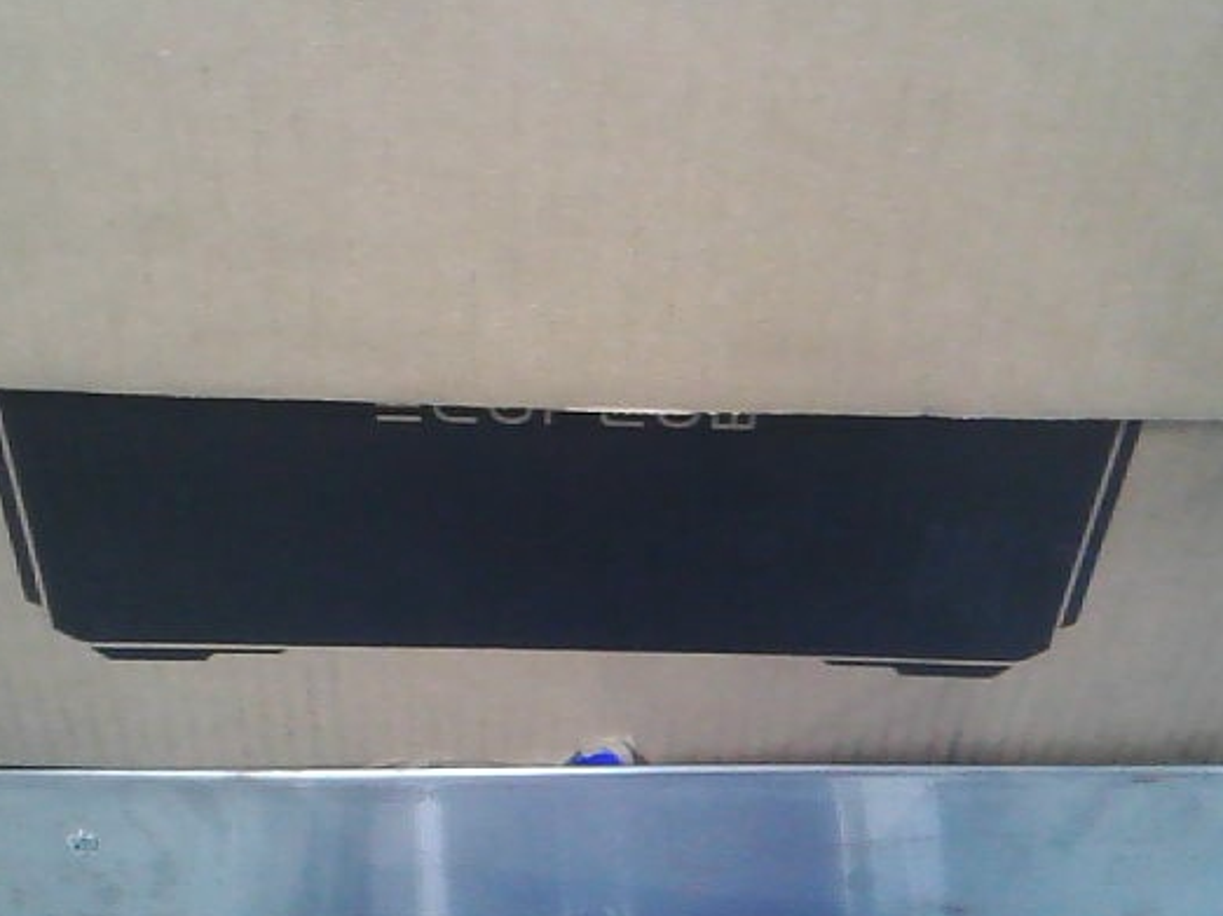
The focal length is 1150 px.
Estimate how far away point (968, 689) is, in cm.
29.5
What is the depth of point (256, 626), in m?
0.28
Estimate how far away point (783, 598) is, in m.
0.28
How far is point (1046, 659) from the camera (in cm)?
29.1
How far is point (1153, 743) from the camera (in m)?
0.30
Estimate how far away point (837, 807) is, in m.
0.31
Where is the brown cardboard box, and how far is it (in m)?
(205, 404), 0.250 m
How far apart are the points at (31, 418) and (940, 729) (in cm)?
23.3
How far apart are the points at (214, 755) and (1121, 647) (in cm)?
23.4
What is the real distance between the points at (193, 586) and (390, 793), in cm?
7.7
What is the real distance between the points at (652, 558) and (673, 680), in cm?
3.8
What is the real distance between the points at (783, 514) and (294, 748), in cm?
14.1
